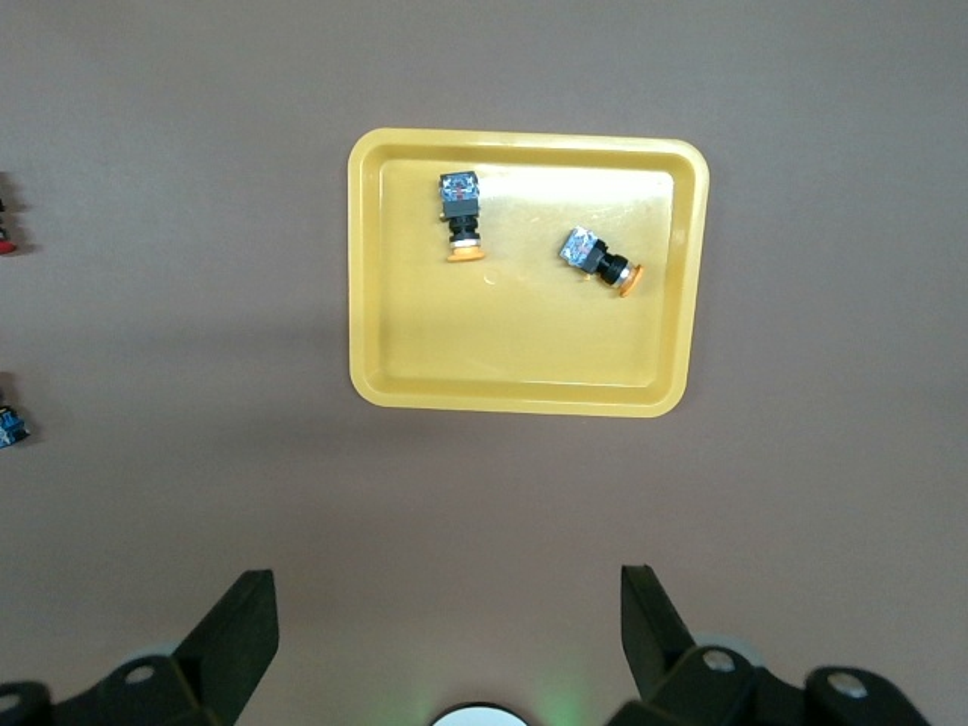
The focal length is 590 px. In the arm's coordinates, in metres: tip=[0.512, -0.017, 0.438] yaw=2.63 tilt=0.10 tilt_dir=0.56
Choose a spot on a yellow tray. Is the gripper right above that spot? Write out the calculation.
Yellow tray: pixel (508, 331)
Going straight down, the gripper lands at: (493, 336)
Error right in the image ~ 0.016 m
Error up in the image ~ 0.004 m
Image right, in the arm's axes = (cos(yaw), sin(yaw)) = (cos(2.63), sin(2.63)) = (-0.872, 0.490)
Image up, in the arm's axes = (-sin(yaw), cos(yaw)) = (-0.490, -0.872)
Move = error right * image right + error up * image up = 0.016 * (-0.872, 0.490) + 0.004 * (-0.490, -0.872) = (-0.016, 0.004) m
New position = tip + move = (0.512, -0.017) + (-0.016, 0.004) = (0.496, -0.013) m
Distance to move = sqrt((-0.016)**2 + 0.004**2) = 0.016 m
Lined up (within 0.02 m)? 0.016 < 0.02, so yes
